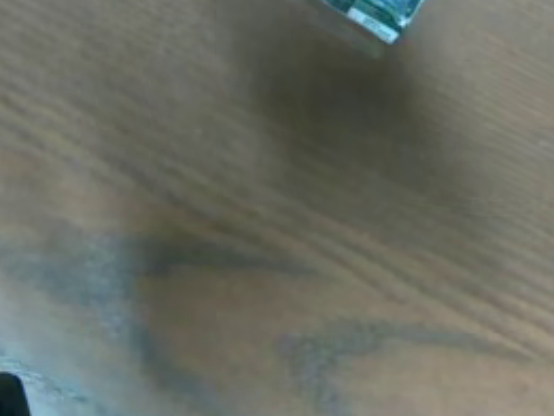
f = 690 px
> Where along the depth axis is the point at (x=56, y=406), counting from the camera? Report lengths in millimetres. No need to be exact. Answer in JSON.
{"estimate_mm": 263}
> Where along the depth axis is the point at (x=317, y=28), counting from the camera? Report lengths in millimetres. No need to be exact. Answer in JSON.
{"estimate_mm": 308}
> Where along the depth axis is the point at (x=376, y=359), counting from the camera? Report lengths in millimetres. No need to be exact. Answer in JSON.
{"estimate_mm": 285}
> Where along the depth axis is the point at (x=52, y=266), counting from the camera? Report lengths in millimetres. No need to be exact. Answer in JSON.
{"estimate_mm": 271}
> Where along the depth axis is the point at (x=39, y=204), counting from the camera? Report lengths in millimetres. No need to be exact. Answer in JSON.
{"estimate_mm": 274}
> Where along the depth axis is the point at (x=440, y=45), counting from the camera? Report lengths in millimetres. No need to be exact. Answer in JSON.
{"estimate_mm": 317}
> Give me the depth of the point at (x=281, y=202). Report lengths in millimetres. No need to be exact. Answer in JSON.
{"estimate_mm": 290}
